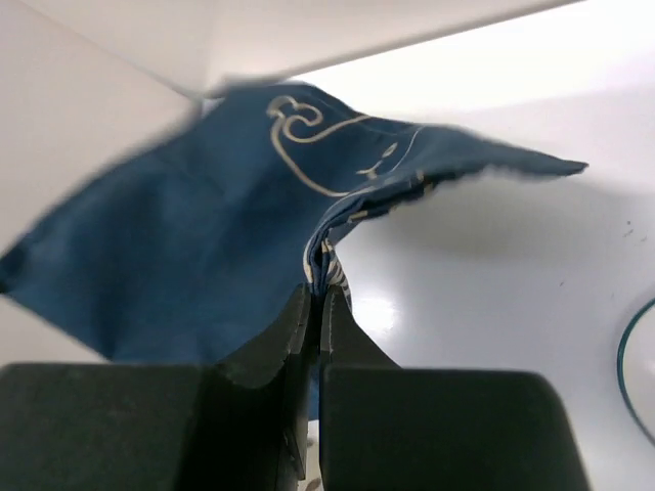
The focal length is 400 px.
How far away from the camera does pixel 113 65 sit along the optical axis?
782mm

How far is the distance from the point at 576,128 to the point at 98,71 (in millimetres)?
818

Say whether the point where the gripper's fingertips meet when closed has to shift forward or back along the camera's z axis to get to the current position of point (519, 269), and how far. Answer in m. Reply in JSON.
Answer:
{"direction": "forward", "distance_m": 0.311}

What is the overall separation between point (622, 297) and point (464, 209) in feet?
0.643

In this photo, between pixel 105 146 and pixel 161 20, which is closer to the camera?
pixel 161 20

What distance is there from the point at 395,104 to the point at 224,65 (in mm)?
366

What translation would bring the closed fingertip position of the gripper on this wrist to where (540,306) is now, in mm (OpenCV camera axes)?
(231, 51, 290)

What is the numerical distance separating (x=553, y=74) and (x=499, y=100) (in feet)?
0.217

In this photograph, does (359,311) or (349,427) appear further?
(359,311)

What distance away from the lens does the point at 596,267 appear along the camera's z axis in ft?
1.375

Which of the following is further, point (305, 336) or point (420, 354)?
point (420, 354)

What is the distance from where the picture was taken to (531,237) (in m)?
0.461

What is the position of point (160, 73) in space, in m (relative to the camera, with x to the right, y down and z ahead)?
(-0.370, -0.356, 0.835)

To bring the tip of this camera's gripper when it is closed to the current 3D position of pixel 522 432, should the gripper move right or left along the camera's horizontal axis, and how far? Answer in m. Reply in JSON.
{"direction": "right", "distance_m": 0.020}

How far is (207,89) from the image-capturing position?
2.890ft

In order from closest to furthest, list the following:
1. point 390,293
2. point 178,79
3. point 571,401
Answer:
point 571,401 → point 390,293 → point 178,79

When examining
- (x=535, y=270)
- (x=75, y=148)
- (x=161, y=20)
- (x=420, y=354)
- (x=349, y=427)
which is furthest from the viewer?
(x=75, y=148)

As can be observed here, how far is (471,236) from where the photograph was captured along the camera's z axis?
1.646 feet

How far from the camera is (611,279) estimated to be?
0.409 m

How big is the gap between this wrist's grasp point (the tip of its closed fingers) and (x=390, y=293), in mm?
406

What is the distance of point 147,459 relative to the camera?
2.9 centimetres

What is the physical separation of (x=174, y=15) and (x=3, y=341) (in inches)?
23.86

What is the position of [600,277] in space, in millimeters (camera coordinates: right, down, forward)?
(275, 37, 414)

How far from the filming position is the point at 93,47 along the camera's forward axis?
752 mm

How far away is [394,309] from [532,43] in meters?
0.391

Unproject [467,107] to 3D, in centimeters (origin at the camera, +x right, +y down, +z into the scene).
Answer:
(17.9, -18.4, 54.7)

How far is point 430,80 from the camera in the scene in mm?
592
